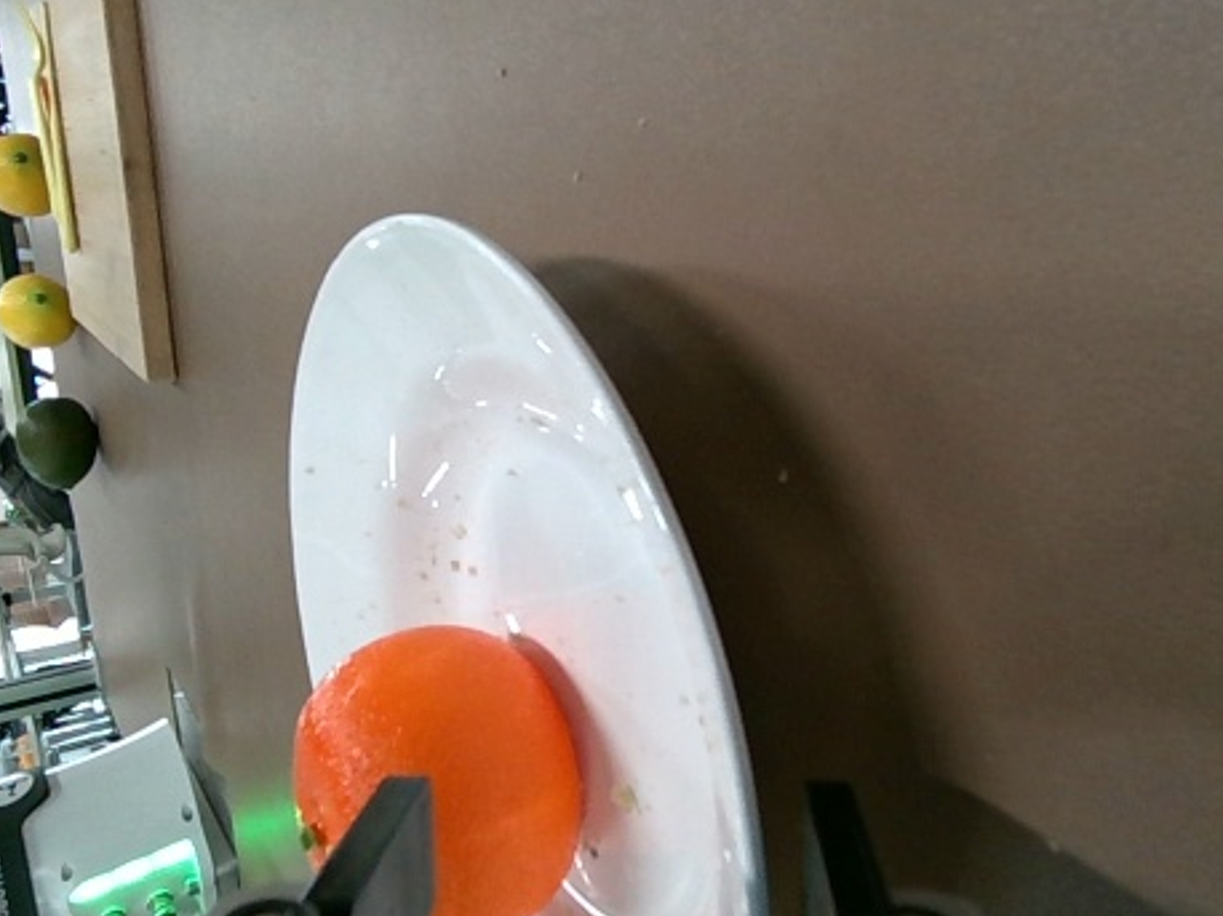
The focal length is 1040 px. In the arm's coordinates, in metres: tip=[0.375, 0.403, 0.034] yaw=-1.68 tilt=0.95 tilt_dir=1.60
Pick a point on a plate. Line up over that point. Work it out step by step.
Plate: at (471, 508)
Going straight down, the gripper lands at: (809, 754)
Offset right in the image ≈ -0.124 m
Offset up in the image ≈ 0.020 m
Image right, in the arm's axes = (cos(yaw), sin(yaw)) = (cos(-1.68), sin(-1.68)) = (-0.109, -0.994)
Image up, in the arm's axes = (-sin(yaw), cos(yaw)) = (0.994, -0.109)
Move = offset right · image right + offset up · image up = -0.124 · (-0.109, -0.994) + 0.020 · (0.994, -0.109) = (0.033, 0.121) m
Target = tip + move = (0.375, 0.403) + (0.033, 0.121) = (0.408, 0.524) m
Length of the move = √(0.033² + 0.121²) = 0.125 m
Lined up already (within 0.02 m)? 0.125 ≥ 0.02, so no
